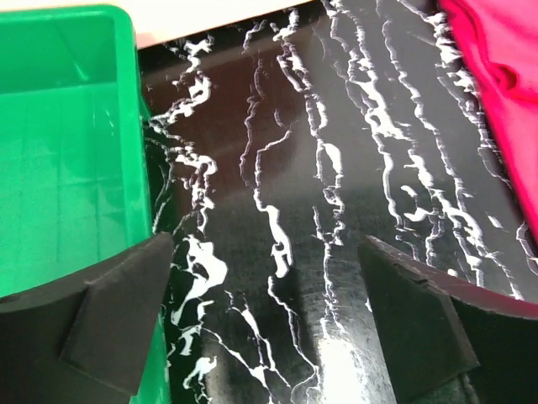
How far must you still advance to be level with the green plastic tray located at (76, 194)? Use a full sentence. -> Moving straight along its axis, the tool tip reaches the level of the green plastic tray located at (76, 194) after 7.0 cm.
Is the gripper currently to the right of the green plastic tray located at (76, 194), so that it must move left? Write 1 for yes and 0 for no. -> 1
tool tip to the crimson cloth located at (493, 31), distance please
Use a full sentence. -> The straight-line distance between the gripper tips and the crimson cloth located at (493, 31) is 32.4 cm.
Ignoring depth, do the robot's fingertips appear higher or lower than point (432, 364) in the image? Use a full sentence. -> The robot's fingertips are higher in the image.
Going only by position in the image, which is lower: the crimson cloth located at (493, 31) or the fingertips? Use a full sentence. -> In the image, the fingertips appear lower than the crimson cloth located at (493, 31).
